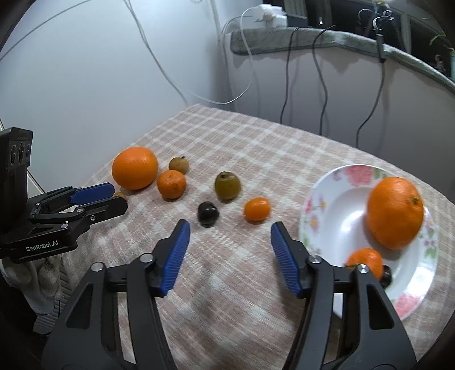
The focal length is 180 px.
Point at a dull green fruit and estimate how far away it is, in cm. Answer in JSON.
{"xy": [227, 185], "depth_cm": 19.5}
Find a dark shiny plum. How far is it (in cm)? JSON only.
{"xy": [208, 213], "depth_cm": 17.9}
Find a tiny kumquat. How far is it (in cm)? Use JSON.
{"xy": [257, 210], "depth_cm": 17.2}
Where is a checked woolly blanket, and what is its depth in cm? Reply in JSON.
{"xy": [256, 148], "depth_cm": 26.8}
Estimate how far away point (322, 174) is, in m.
0.21
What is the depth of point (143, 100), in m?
0.35
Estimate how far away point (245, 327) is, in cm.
10.6
